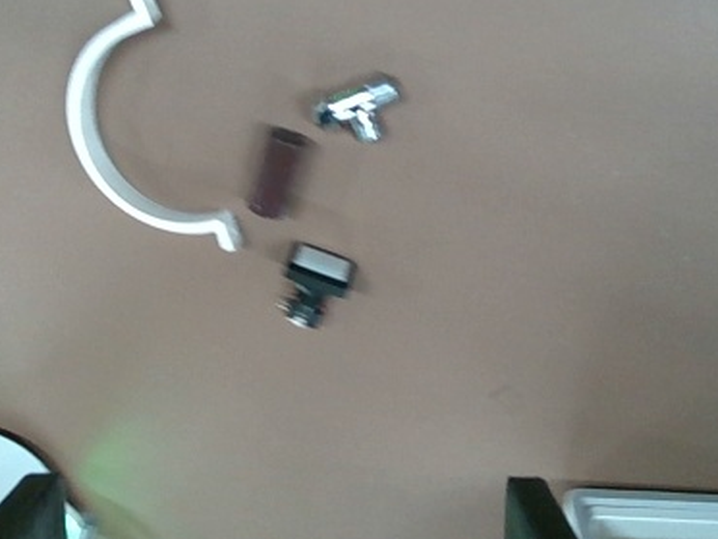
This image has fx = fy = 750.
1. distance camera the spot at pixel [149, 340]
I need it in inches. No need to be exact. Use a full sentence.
In this image, the depth of the spot at pixel [149, 340] is roughly 25in.
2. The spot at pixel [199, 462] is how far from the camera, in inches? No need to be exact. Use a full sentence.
The spot at pixel [199, 462] appears at a camera distance of 27in.
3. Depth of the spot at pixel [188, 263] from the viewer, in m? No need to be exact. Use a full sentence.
The z-distance from the camera to the spot at pixel [188, 263] is 0.60m.
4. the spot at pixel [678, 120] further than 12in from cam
Yes
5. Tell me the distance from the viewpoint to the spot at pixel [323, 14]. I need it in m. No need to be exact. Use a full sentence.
The spot at pixel [323, 14] has a depth from the camera of 0.50m.
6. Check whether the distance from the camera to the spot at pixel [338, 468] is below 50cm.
No
